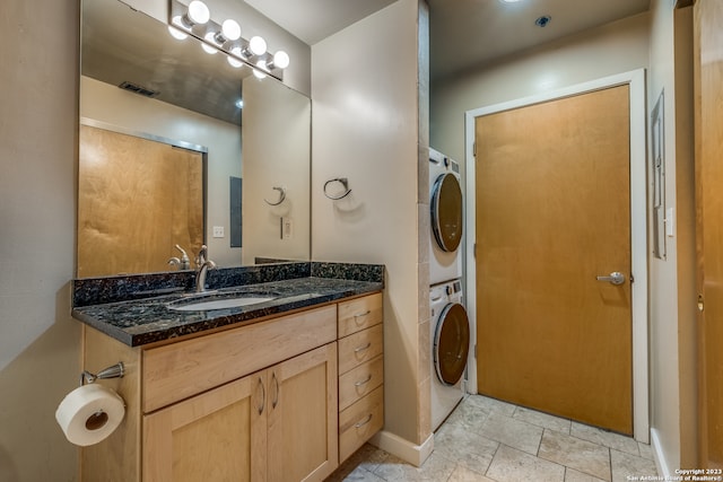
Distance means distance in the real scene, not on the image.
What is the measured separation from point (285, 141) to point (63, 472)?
1.83 metres

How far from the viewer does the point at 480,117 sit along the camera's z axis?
7.83 feet

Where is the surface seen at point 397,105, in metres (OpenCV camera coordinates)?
(0.19, -0.74, 1.76)

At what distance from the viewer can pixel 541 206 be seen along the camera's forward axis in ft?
7.08

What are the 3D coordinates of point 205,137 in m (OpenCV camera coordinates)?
(-0.81, -0.54, 1.67)

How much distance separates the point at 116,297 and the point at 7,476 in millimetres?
638

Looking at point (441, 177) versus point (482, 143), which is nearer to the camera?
point (441, 177)

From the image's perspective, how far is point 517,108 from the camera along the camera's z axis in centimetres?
223

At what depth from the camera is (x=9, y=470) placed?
108 centimetres

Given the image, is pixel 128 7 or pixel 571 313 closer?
pixel 128 7

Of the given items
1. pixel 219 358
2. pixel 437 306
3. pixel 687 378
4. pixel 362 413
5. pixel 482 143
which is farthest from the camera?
pixel 482 143

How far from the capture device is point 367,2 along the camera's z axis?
1.76 m

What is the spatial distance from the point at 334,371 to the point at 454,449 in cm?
92

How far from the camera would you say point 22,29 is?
3.63 ft

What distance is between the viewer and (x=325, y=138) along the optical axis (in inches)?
81.4

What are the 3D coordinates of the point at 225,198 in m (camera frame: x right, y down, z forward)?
(-0.74, -0.23, 1.75)

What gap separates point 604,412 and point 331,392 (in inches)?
68.5

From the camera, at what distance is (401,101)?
5.72 feet

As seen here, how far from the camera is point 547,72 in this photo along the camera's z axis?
2.16 meters

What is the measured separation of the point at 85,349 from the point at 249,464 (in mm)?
753

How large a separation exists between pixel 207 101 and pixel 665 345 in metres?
2.54

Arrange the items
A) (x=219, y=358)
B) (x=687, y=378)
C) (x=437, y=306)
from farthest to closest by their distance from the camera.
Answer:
(x=437, y=306) → (x=687, y=378) → (x=219, y=358)
